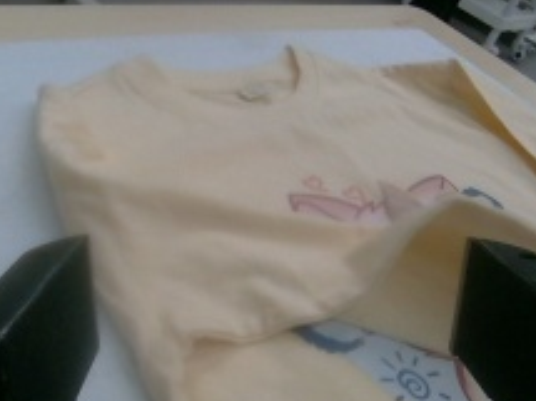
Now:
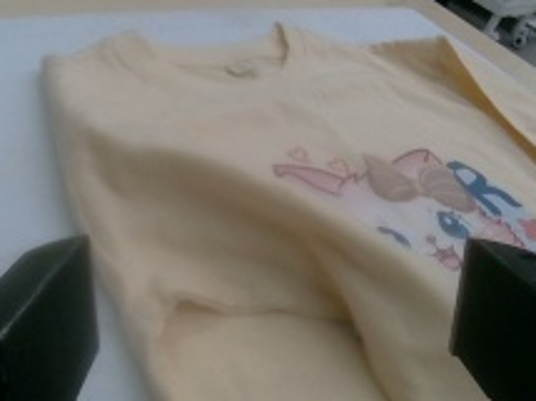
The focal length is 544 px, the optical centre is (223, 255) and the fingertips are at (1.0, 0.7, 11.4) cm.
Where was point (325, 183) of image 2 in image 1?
[341, 212]
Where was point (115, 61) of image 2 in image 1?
[127, 86]
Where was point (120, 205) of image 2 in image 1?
[131, 238]
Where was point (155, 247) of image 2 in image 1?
[166, 283]
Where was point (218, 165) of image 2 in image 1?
[236, 200]
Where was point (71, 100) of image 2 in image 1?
[80, 129]
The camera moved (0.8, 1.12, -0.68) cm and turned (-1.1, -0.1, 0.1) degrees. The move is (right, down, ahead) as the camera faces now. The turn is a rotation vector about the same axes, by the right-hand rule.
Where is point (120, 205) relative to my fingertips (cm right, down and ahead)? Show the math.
Match in image 1: (131, 238)
Lens distortion: small
With the camera's turn undone = (131, 238) rotated by (1.1, 0.1, -0.1) degrees = (132, 228)
Parallax in y = 228 - 205 = 23 px
Pixels from centre = 228 - 255 = -27 px
Depth = (focal length * move down - pixels from centre * move ahead) / parallax = (544 * 1.12 - (-27) * (-0.68)) / 23 = (609.28 - 18.36) / 23 = 590.92 / 23 = 25.7 cm
Right of the camera = (x - centre x) * depth / focal length = (120 - 223) * 25.7 / 544 = -4.9 cm
Down from the camera = (y - centre y) * depth / focal length = (205 - 255) * 25.7 / 544 = -2.4 cm
Offset = (right, down, depth) - fingertips = (-4.9, -2.4, 25.7) - (1.0, 0.7, 11.4) = (-5.9, -3.1, 14.3) cm
Between the fingers? no
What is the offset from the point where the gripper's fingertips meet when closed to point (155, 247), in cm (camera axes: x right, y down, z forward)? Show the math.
Match in image 1: (166, 283)
Lens distortion: small
With the camera's turn undone = (166, 283) rotated by (1.1, 0.1, -0.1) degrees = (167, 273)
Parallax in y = 273 - 247 = 26 px
Pixels from centre = 273 - 255 = 18 px
Depth = (focal length * move down - pixels from centre * move ahead) / parallax = (544 * 1.12 - 18 * (-0.68)) / 26 = (609.28 - (-12.24)) / 26 = 621.52 / 26 = 23.9 cm
Right of the camera = (x - centre x) * depth / focal length = (155 - 223) * 23.9 / 544 = -3.0 cm
Down from the camera = (y - centre y) * depth / focal length = (247 - 255) * 23.9 / 544 = -0.4 cm
Offset = (right, down, depth) - fingertips = (-3.0, -0.4, 23.9) - (1.0, 0.7, 11.4) = (-4.0, -1.1, 12.5) cm
Between the fingers? no
